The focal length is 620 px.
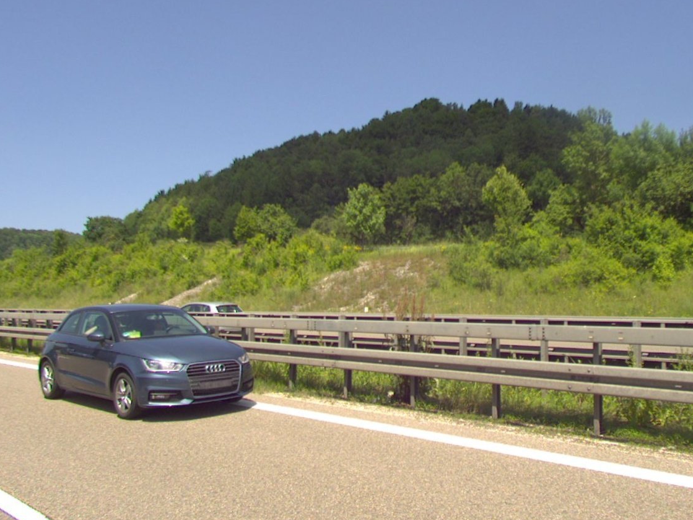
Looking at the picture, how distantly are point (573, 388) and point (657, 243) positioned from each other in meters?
29.2

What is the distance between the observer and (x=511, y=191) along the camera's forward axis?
1651 inches

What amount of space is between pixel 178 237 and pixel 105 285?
10175mm

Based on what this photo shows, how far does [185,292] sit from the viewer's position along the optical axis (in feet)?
200

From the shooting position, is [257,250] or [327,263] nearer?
[327,263]

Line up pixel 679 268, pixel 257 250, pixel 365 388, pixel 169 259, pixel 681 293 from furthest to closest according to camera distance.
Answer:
pixel 169 259 > pixel 257 250 > pixel 679 268 > pixel 681 293 > pixel 365 388

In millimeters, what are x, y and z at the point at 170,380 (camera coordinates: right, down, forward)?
(-2230, 1504, 7976)

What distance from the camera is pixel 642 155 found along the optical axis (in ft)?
158

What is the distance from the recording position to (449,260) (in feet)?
135

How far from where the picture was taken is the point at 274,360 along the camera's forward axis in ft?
33.6

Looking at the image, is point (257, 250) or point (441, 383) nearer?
point (441, 383)

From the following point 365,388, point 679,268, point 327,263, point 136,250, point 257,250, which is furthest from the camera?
point 136,250

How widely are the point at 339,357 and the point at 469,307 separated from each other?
86.6ft

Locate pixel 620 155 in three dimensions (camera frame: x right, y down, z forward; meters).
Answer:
(22.60, -8.36, 49.97)

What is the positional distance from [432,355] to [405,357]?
47 centimetres

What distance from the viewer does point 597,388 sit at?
6.38 m

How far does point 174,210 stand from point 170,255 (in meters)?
7.03

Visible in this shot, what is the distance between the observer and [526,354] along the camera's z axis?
8.70 m

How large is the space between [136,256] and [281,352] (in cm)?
7392

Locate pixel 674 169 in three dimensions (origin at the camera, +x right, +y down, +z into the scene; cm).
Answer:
(2536, -679, 4660)

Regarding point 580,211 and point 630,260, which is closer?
point 630,260

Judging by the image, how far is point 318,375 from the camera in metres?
10.9

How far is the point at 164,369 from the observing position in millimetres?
8126
